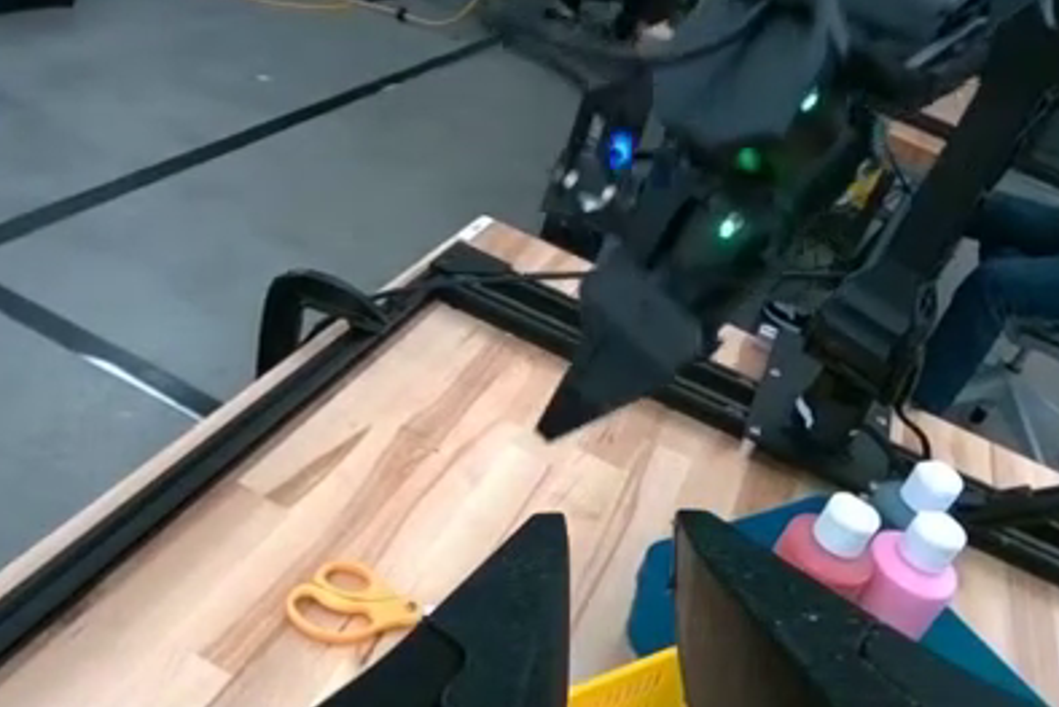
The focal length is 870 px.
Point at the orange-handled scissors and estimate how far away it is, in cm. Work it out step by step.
Position in the image: (369, 600)
Edge pixels: (286, 603), (415, 603)
Apparent size = 415 − 286 = 129 px
Real size ≈ 7.4 cm
Distance = focal length × real size ÷ apparent size = 870 × 7.4 ÷ 129 = 49.9 cm
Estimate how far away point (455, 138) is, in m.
3.416
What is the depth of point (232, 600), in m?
0.496
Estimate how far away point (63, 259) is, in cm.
216.3
